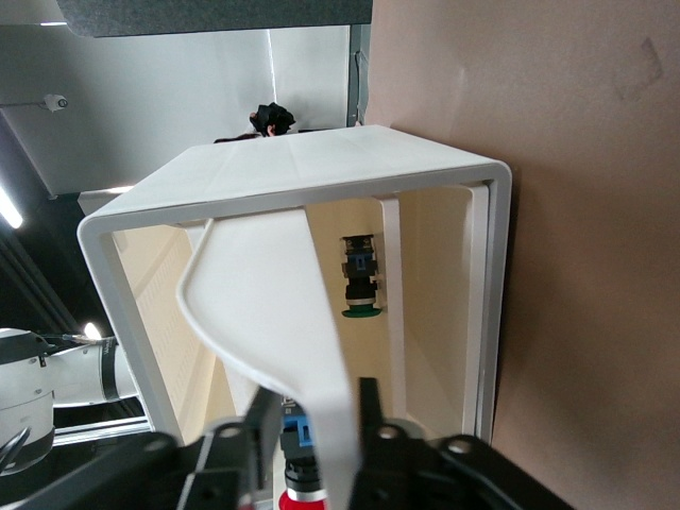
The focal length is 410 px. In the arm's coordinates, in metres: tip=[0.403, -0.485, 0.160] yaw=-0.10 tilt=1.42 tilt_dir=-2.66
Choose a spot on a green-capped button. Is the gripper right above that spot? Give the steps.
Green-capped button: pixel (360, 282)
Spot straight below the gripper: (677, 350)
Gap right in the image ~ -0.200 m
Gap up in the image ~ -0.110 m (as if seen from straight overhead; perspective puts the point's pixel above the landing spot)
Image right, in the arm's axes = (cos(yaw), sin(yaw)) = (cos(-0.10), sin(-0.10)) = (0.995, -0.100)
Image up, in the arm's axes = (-sin(yaw), cos(yaw)) = (0.100, 0.995)
Move = gap right * image right + gap up * image up = -0.200 * (0.995, -0.100) + (-0.110) * (0.100, 0.995) = (-0.210, -0.089) m
Goal = tip + move = (0.403, -0.485) + (-0.210, -0.089) = (0.193, -0.574) m
Length of the move = sqrt((-0.210)**2 + (-0.089)**2) = 0.228 m
Lined up (within 0.02 m)? 0.228 >= 0.02, so no
